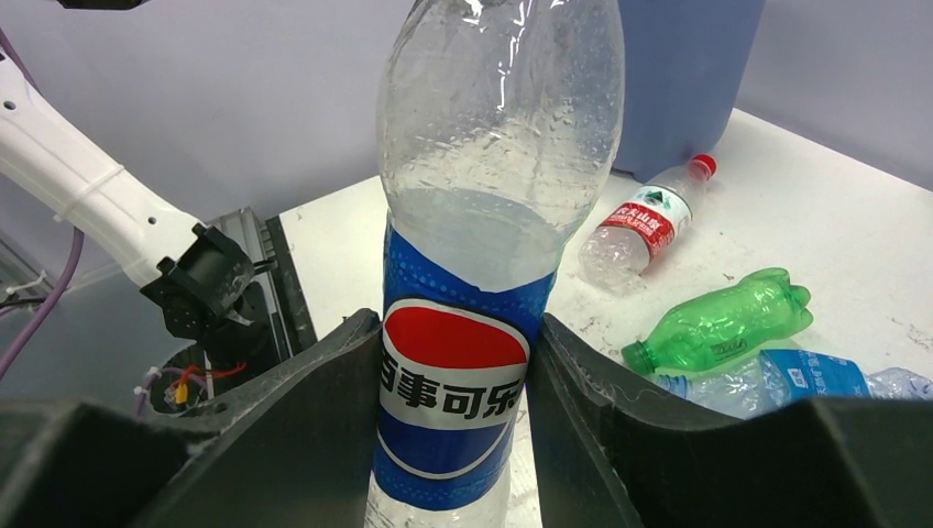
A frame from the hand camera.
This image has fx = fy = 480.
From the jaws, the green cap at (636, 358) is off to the right as seen in the photo.
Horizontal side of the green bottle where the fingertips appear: left
